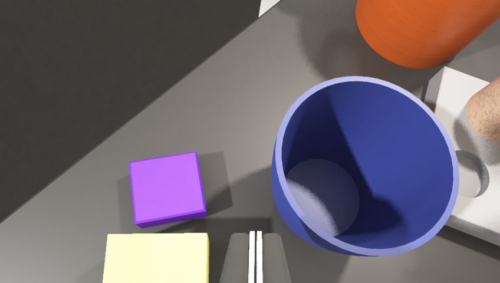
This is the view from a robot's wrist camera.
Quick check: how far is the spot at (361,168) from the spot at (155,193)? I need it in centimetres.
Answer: Roughly 11.7 centimeters
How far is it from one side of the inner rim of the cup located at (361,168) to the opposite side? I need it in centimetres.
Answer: Roughly 7.0 centimeters
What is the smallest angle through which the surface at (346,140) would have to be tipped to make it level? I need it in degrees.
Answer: Roughly 79°
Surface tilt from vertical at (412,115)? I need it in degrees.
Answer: Roughly 2°
